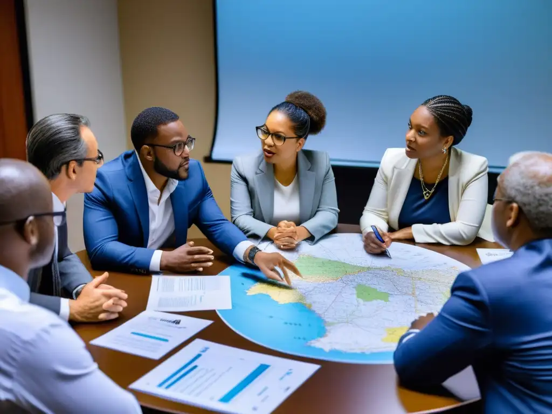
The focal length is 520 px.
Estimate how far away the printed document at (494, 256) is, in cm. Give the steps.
Edge pixels: (477, 253), (513, 253)
Physical size ≈ 16.7 cm
Apparent size = 513 − 477 = 36 px
Depth = focal length × physical size ÷ apparent size = 520 × 16.7 ÷ 36 = 241.2 cm
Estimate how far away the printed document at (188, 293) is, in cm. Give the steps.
Edge pixels: (149, 293), (231, 293)
Physical size ≈ 29.8 cm
Apparent size = 231 − 149 = 82 px
Depth = focal length × physical size ÷ apparent size = 520 × 29.8 ÷ 82 = 189.0 cm
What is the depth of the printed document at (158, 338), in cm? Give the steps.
Edge pixels: (90, 343), (211, 321)
Physical size ≈ 37.3 cm
Apparent size = √((211 − 90)² + (343 − 321)²) = 123 px
Depth = focal length × physical size ÷ apparent size = 520 × 37.3 ÷ 123 = 157.7 cm
